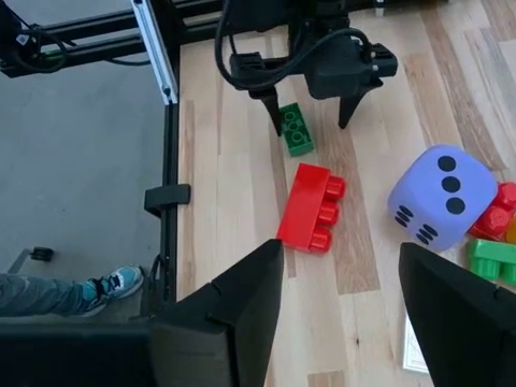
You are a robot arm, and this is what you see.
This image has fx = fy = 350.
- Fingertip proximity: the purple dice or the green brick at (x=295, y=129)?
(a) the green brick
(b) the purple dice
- b
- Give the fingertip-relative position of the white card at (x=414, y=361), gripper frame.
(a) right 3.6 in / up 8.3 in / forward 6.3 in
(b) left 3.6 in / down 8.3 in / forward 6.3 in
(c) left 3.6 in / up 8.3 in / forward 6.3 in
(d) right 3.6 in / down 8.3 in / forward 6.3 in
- d
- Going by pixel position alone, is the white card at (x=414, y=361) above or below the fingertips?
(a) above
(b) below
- b
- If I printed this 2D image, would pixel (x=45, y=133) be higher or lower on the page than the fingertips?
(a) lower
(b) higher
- b
